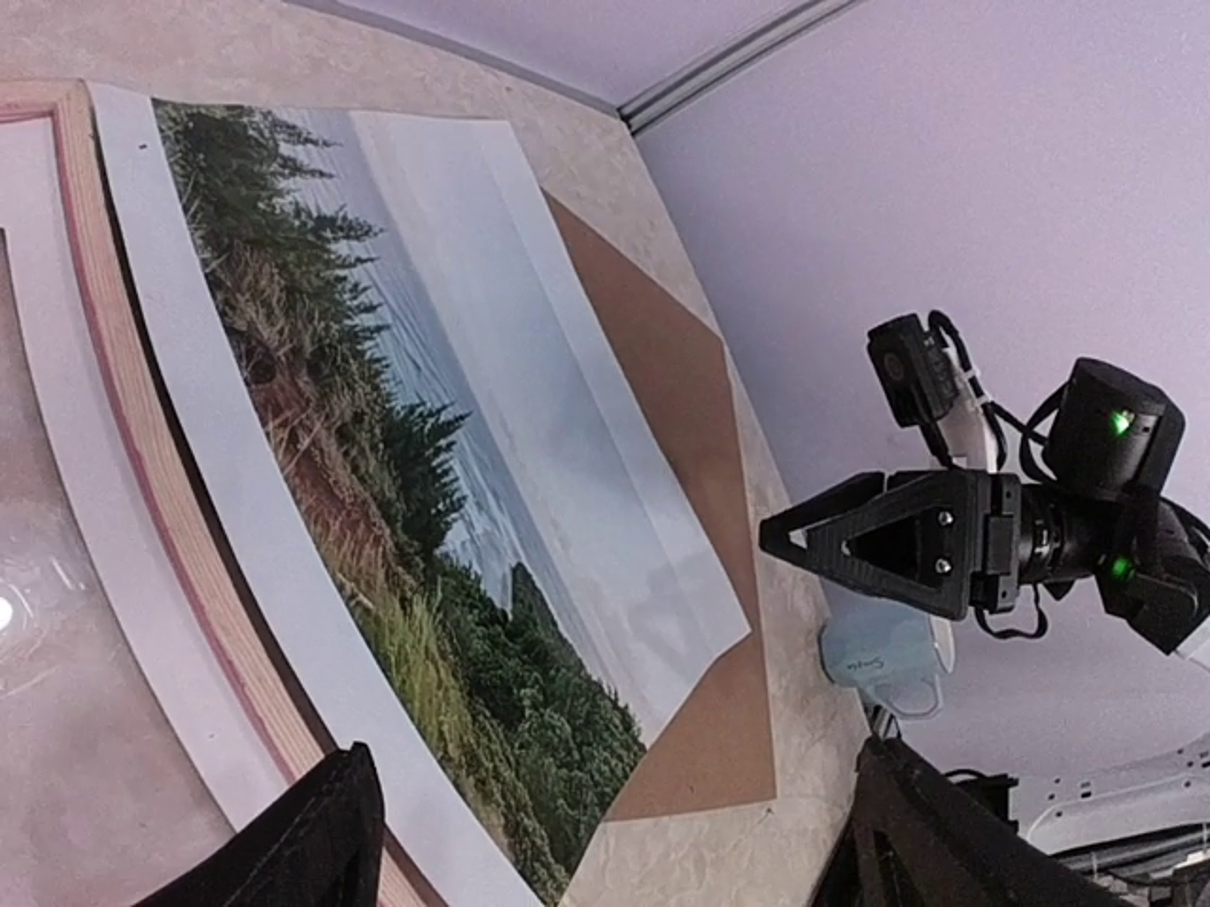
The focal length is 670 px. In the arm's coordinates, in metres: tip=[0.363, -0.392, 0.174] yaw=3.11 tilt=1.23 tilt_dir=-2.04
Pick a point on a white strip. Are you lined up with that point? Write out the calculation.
White strip: pixel (430, 821)
Spot straight below the gripper: (242, 781)
Gap right in the picture ≈ 0.073 m
Gap up in the picture ≈ -0.005 m
Picture right, in the arm's axes = (cos(yaw), sin(yaw)) = (cos(3.11), sin(3.11)) = (-1.000, 0.032)
Picture up, in the arm's axes = (-sin(yaw), cos(yaw)) = (-0.032, -1.000)
Move = gap right * picture right + gap up * picture up = 0.073 * (-1.000, 0.032) + (-0.005) * (-0.032, -1.000) = (-0.073, 0.007) m
Target = tip + move = (0.363, -0.392) + (-0.073, 0.007) = (0.290, -0.385) m
Length of the move = sqrt((-0.073)^2 + 0.007^2) = 0.073 m
Lined up (within 0.02 m)? 0.073 >= 0.02, so no
